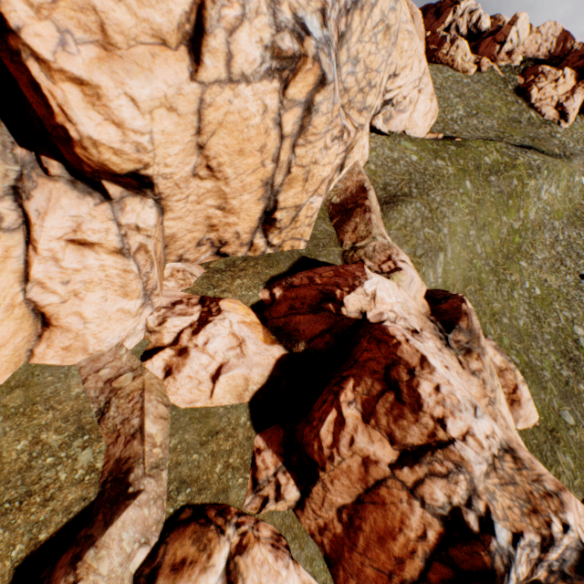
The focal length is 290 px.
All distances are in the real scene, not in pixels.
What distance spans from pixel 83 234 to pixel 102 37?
6315 mm

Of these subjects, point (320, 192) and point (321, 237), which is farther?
point (321, 237)

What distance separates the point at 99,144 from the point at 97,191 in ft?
7.31

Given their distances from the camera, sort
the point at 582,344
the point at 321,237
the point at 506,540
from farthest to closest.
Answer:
the point at 582,344, the point at 321,237, the point at 506,540

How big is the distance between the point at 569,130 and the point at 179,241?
77385 millimetres

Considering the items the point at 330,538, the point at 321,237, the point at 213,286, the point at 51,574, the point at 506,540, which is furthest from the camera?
the point at 321,237

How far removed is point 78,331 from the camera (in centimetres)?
1198

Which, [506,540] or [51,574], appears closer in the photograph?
[51,574]

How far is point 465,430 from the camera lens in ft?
40.1

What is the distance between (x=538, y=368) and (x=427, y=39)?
72.9 meters

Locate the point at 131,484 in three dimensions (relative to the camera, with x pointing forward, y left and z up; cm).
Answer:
(1030, 565, -677)

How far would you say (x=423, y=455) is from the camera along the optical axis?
11727 mm

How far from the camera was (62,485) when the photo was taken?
32.5 feet

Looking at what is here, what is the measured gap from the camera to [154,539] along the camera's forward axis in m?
9.91

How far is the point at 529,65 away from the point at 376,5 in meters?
76.8

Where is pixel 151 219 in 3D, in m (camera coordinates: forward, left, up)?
(12.05, 5.78, 2.99)

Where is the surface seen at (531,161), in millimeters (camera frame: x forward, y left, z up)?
(39344, -32274, 17520)

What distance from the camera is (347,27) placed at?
12922 millimetres

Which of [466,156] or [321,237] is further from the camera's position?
[466,156]

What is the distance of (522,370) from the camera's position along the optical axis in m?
25.8

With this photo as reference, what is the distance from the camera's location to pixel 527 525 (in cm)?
1072

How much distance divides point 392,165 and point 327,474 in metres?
28.7

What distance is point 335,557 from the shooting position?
1178 cm
